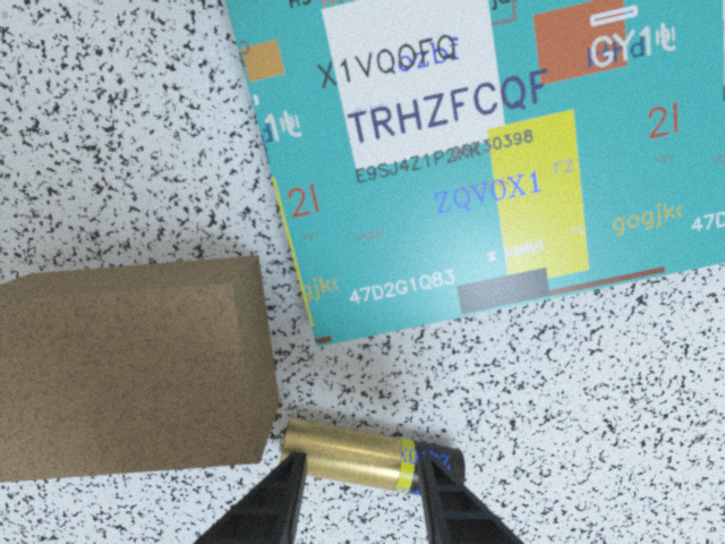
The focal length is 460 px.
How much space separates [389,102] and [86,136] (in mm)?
98

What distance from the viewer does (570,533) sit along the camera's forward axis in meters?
0.187

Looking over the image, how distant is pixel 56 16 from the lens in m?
0.138

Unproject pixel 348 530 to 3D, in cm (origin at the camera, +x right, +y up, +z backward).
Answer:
(-0.6, -10.5, -18.6)

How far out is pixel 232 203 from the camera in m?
0.153

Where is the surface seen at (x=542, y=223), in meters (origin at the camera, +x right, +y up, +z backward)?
(0.054, 0.015, -0.139)

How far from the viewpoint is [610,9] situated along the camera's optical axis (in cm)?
12.4

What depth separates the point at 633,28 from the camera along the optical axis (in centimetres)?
12.6

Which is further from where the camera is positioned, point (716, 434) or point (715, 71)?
point (716, 434)

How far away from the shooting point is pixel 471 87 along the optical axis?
12.9cm

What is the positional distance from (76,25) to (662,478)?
26.1 cm

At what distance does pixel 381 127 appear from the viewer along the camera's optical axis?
0.432 ft

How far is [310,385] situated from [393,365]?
32 millimetres

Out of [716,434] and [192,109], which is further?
[716,434]

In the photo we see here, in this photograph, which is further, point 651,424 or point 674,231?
point 651,424

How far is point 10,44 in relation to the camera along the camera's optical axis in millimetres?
140

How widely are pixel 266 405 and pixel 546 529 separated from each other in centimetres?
12.8
